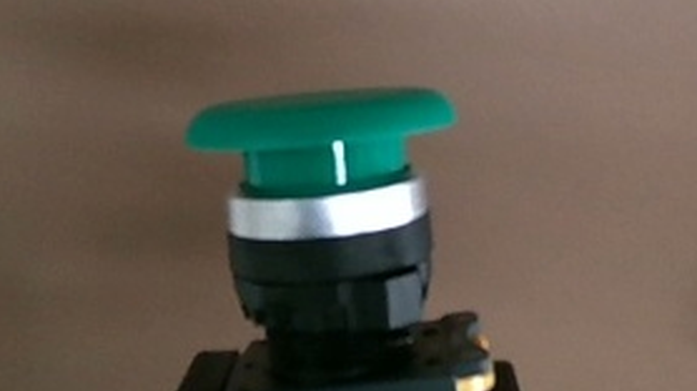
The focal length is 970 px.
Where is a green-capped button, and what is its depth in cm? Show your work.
Location: (309, 146)
Opposite edges: (317, 95), (327, 194)
Size in the image = √((327 - 317)² + (194 - 95)²) = 100 px
Physical size ≈ 1.4 cm
Depth = focal length × physical size / size in the image = 970 × 1.4 / 100 = 13.6 cm
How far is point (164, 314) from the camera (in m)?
0.357
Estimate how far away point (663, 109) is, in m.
0.362
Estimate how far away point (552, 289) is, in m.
0.370
